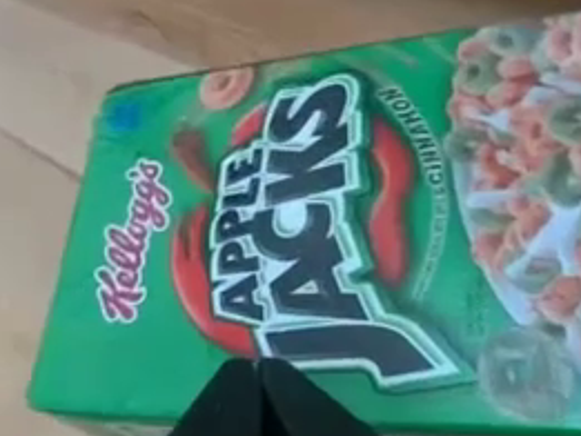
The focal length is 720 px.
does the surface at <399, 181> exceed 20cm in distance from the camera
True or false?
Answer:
False
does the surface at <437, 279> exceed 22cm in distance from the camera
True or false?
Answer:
False
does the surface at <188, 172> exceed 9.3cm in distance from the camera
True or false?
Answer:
True
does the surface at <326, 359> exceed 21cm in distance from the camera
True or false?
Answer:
False
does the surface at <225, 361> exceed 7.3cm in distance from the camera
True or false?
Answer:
True
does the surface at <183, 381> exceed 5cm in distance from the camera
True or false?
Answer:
True
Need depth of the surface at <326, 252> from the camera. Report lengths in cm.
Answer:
I'd estimate 11.2cm.
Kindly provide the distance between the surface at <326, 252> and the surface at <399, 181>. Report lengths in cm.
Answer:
About 1.6cm.
